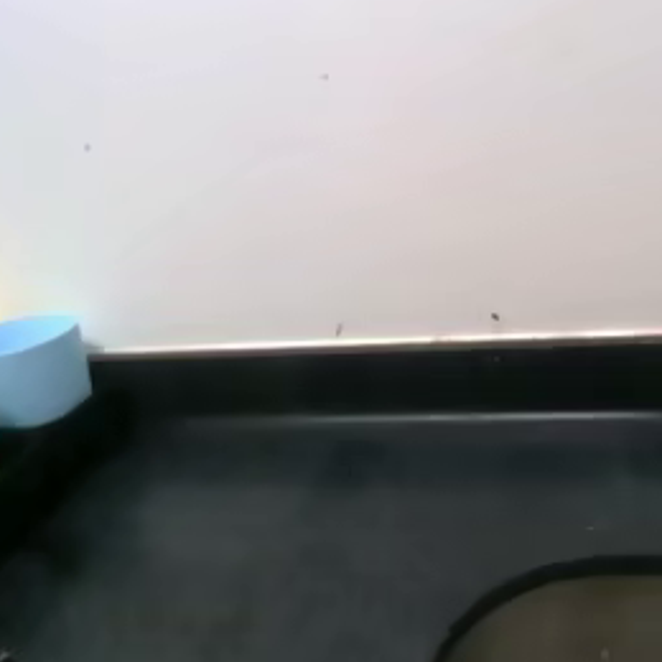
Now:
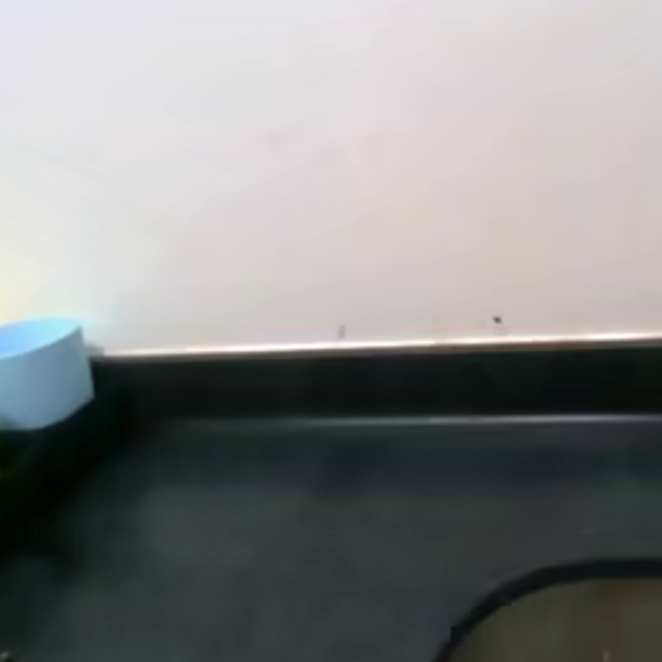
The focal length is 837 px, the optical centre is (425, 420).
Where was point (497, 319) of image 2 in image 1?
[495, 317]
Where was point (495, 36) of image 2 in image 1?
[493, 33]
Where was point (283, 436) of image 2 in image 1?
[282, 434]
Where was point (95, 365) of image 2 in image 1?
[93, 362]
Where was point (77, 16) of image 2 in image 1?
[74, 13]
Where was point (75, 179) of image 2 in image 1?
[72, 176]
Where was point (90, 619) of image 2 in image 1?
[88, 618]
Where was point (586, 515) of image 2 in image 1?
[585, 513]
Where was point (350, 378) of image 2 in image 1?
[348, 375]
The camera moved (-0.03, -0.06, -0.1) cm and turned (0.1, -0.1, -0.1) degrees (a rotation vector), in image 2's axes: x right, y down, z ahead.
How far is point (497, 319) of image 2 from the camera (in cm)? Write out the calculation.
Same point in image 1: (495, 317)
Lens distortion: small
With the camera's turn undone = (495, 317) rotated by (-0.1, 0.1, 0.1) degrees = (497, 319)
Parallax in x = 497 - 497 = 0 px, too small to triangulate
Depth by eye ~ 51.3 cm
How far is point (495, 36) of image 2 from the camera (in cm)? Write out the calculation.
Same point in image 1: (493, 33)
Lens distortion: small
With the camera's turn undone = (493, 33) rotated by (-0.1, 0.1, 0.1) degrees = (495, 35)
Parallax in y = 35 - 36 = -1 px, too small to triangulate
Depth by eye ~ 44.3 cm
